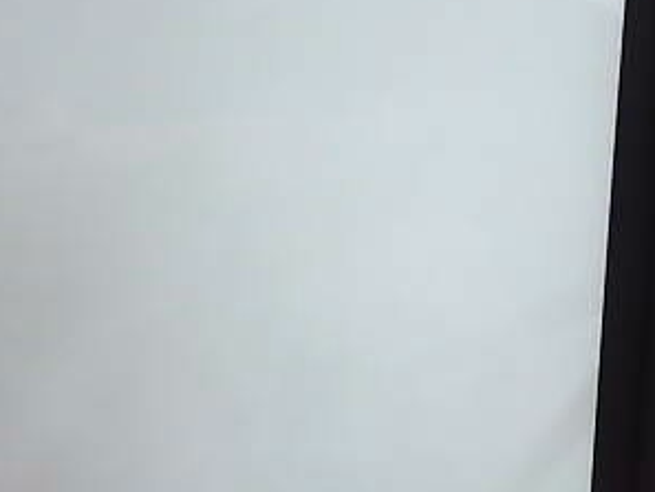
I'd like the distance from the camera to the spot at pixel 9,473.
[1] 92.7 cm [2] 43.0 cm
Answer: [2] 43.0 cm
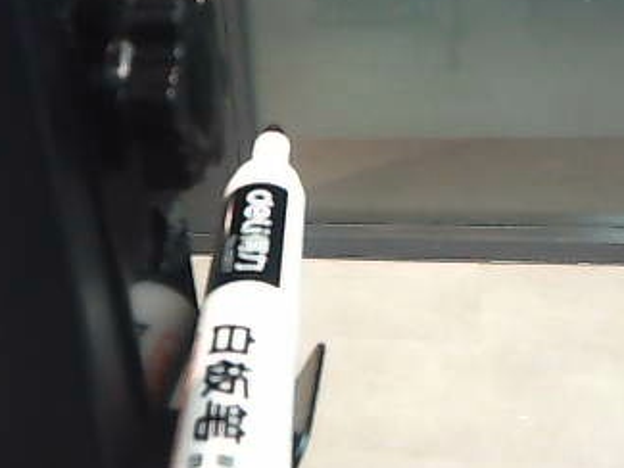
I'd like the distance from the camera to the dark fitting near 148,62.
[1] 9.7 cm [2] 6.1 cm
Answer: [1] 9.7 cm
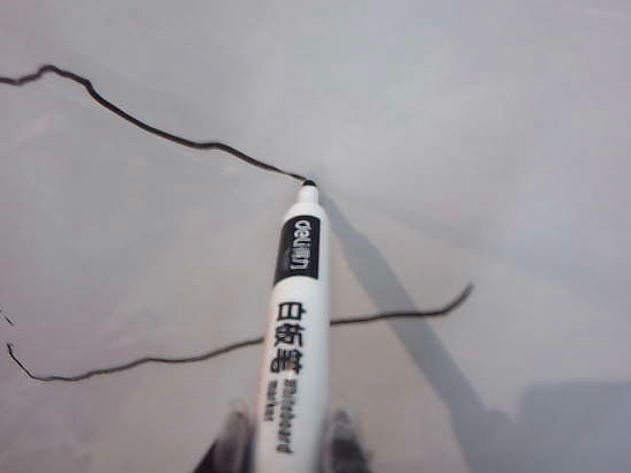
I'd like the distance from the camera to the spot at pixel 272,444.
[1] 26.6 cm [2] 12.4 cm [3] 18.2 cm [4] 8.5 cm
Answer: [4] 8.5 cm
